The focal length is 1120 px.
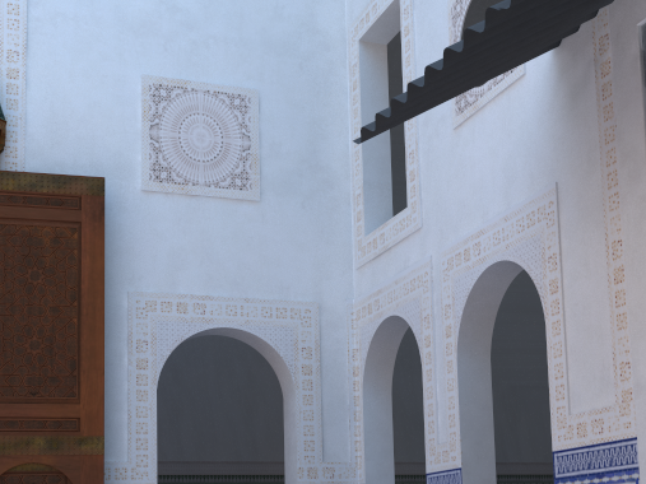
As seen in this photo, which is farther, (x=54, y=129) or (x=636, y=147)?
(x=54, y=129)

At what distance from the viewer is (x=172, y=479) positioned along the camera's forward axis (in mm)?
7100

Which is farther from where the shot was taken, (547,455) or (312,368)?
(547,455)

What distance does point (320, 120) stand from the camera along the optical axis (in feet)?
18.2

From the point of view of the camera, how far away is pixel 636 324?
3.23m

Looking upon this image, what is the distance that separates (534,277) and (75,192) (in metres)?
2.11

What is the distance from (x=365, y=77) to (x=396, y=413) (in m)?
3.03

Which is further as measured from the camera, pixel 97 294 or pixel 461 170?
pixel 97 294

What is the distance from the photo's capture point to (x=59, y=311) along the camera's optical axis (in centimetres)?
474

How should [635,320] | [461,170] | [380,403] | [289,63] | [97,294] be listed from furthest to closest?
[289,63] → [380,403] → [97,294] → [461,170] → [635,320]

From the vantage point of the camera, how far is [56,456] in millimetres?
4571

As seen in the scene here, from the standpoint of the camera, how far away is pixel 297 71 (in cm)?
558

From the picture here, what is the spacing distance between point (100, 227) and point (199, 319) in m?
0.60

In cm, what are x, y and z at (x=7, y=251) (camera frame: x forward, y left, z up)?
(476, 133, -5)

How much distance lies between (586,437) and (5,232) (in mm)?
2628

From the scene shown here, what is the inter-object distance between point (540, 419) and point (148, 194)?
416 centimetres

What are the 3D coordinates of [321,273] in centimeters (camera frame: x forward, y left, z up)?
(534, 1, -15)

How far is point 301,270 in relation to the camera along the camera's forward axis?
17.4 ft

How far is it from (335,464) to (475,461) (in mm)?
1047

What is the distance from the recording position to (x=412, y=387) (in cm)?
787

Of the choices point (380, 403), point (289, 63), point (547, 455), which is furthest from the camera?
point (547, 455)

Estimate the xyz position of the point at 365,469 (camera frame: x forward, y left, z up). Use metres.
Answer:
(5.07, -0.19, -1.05)

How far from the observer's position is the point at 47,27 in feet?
17.0
